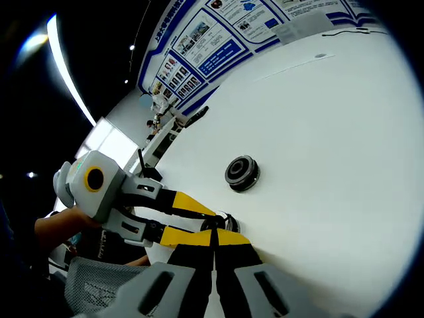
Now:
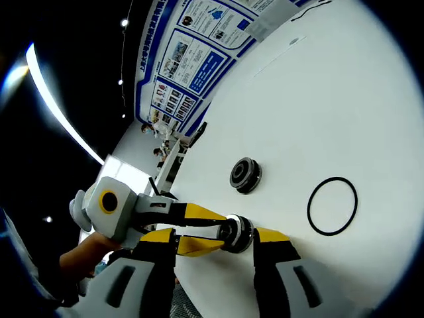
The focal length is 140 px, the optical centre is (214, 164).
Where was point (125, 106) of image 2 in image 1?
[130, 72]
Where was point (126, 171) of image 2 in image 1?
[116, 137]
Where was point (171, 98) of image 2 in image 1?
[177, 74]
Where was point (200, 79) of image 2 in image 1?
[211, 63]
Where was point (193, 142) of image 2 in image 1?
[190, 123]
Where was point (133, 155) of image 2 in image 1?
[126, 122]
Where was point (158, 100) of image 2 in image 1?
[164, 73]
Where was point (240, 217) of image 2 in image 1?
[228, 215]
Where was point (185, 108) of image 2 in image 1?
[189, 87]
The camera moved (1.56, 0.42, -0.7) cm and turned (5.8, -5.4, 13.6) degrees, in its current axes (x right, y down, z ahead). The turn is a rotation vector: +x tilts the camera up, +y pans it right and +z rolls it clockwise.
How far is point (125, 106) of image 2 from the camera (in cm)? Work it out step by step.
In image 1: (130, 72)
Lens distortion: too large to triangulate
Depth by eye ≈ 327.0 cm
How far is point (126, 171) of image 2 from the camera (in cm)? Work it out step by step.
In image 1: (116, 137)
Lens distortion: too large to triangulate
Depth by eye ≈ 360.9 cm
